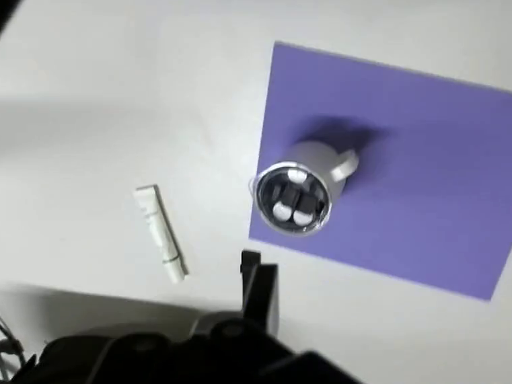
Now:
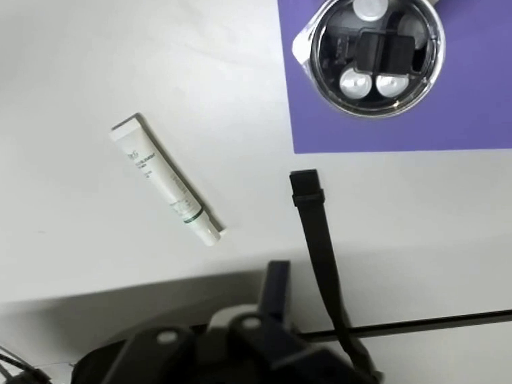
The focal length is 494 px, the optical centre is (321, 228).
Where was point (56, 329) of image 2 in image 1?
[43, 312]
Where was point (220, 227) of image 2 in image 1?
[186, 272]
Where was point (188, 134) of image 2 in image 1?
[183, 206]
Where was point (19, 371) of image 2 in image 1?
[3, 338]
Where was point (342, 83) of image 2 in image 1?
[274, 209]
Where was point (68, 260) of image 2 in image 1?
[73, 264]
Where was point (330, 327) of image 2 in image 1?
hidden
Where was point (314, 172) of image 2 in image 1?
[259, 254]
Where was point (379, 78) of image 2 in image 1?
[295, 212]
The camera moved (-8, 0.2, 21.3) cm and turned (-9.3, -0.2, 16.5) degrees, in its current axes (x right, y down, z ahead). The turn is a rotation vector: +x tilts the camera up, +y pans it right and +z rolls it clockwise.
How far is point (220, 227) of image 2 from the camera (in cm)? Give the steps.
Match in image 1: (186, 272)
Lens distortion: small
With the camera's turn undone = (186, 272) rotated by (9.3, 0.2, -16.5) degrees = (195, 229)
Shift in x = 195 - 220 = -25 px
Pixels from centre = 195 - 321 = -126 px
Depth = (focal length * move right - pixels from centre * move ahead) / shift = (494 * (-8) - (-126) * 21.3) / (-25) = (-3952 - (-2683.8)) / (-25) = -1268.2 / (-25) = 50.7 cm
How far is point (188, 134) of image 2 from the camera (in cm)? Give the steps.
Match in image 1: (183, 206)
Lens distortion: small
With the camera's turn undone = (183, 206) rotated by (9.3, 0.2, -16.5) degrees = (171, 166)
Shift in y = 166 - 134 = 32 px
Pixels from centre = 166 - 228 = -62 px
Depth = (focal length * move down - pixels from centre * move ahead) / shift = (494 * 0.2 - (-62) * 21.3) / 32 = (98.8 - (-1320.6)) / 32 = 1419.4 / 32 = 44.4 cm
